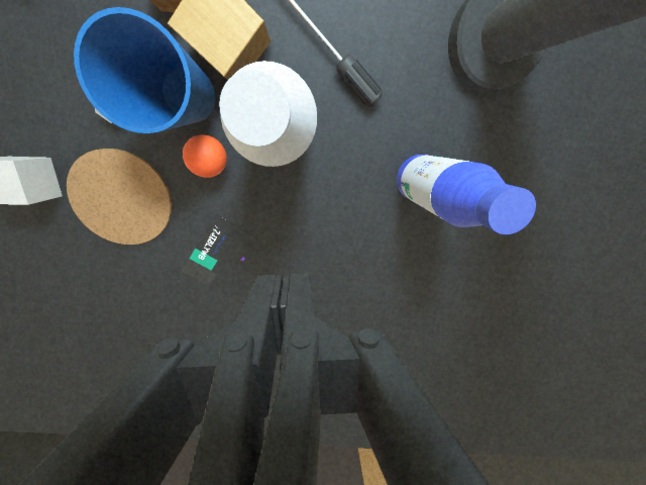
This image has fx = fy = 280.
Is the spot at pixel column 395, row 110 less than 100 mm out from the lens? True or false?
=> false
what is distance of the screwdriver near column 349, row 69 to the camera
Report lengths in millimetres.
=> 256 mm
The ball near column 204, row 156 is how far from the camera (millimetres)?
=> 255 mm
i need the depth for the cup near column 139, row 73
Report lengths in millimetres.
=> 231 mm
what is distance of the coaster near column 119, row 196 to the camera
Report lengths in millimetres.
=> 297 mm
Guess how far the block near column 27, row 180 is from the lens. Report lengths in millimetres.
=> 260 mm
I want the one farther from the camera, the cube near column 222, row 32 or the bottle near column 267, row 113.
=> the cube
